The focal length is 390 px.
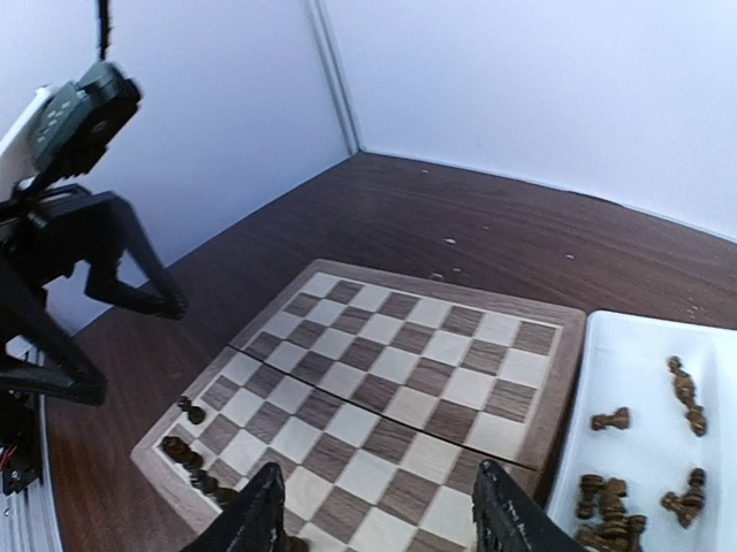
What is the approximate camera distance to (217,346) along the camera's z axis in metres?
0.394

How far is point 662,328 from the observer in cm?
23.2

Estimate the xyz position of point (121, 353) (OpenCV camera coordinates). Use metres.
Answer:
(-0.323, 0.104, 0.422)

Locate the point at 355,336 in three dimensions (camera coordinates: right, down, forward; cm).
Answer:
(-1.6, 5.4, 32.7)

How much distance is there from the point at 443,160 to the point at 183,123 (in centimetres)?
45.2

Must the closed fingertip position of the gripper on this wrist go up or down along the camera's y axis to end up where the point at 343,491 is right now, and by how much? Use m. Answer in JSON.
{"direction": "down", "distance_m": 0.082}

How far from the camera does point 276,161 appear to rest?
70.8 cm

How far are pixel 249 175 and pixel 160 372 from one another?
0.414 metres

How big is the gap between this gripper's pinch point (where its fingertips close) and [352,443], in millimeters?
165

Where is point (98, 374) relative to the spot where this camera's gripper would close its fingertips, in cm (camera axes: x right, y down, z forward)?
(-11.1, -1.4, 3.3)

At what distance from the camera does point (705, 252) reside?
12.79 inches

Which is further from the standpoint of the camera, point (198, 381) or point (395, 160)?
point (395, 160)

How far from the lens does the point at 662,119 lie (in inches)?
13.75

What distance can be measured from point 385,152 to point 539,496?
690mm

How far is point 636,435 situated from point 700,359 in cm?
8.7

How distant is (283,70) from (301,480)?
68.3 centimetres

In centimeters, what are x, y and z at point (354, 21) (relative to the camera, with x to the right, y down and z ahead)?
(-3.7, -46.0, 61.3)

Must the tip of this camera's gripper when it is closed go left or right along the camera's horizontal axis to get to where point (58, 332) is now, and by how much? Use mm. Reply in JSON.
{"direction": "left", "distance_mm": 125}

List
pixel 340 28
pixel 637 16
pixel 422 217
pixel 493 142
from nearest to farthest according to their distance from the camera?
1. pixel 637 16
2. pixel 422 217
3. pixel 493 142
4. pixel 340 28

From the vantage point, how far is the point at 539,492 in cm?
20.2

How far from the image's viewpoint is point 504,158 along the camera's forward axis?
1.851 feet

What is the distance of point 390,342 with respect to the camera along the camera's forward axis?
1.023ft

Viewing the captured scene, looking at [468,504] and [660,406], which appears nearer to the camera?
[468,504]

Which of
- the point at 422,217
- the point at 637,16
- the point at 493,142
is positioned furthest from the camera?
the point at 493,142

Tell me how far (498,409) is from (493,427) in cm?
1.4

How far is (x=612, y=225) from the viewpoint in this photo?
40.1cm

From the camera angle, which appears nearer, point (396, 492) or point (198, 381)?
point (396, 492)
